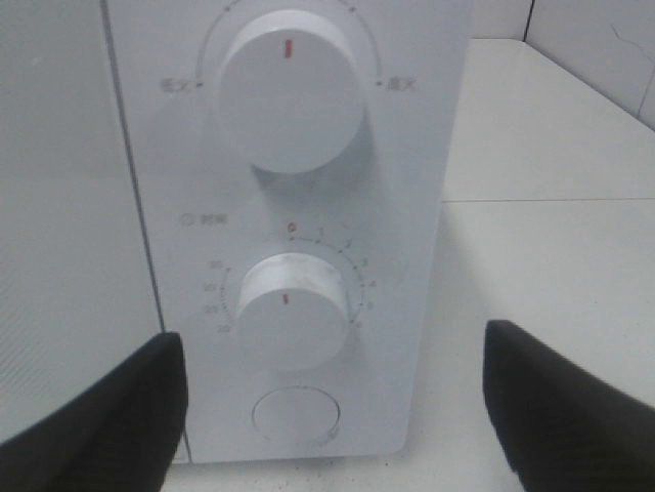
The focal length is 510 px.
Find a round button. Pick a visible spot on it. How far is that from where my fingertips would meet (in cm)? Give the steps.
Where the fingertips would meet: pixel (350, 400), depth ≈ 11.6 cm
Round button: pixel (290, 101), depth ≈ 12.5 cm
Ahead = object depth - fingertip depth = 12.5 - 11.6 = 0.9 cm
Right of the fingertips ≈ -1.4 cm
Down from the fingertips ≈ -6.9 cm
Distance = √(ahead² + right² + down²) = √(0.9² + (-1.4)² + (-6.9)²) = 7.1 cm
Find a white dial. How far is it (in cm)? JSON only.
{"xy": [292, 310], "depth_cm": 15.8}
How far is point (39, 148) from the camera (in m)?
0.140
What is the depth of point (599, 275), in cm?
36.5
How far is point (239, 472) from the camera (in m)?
0.237
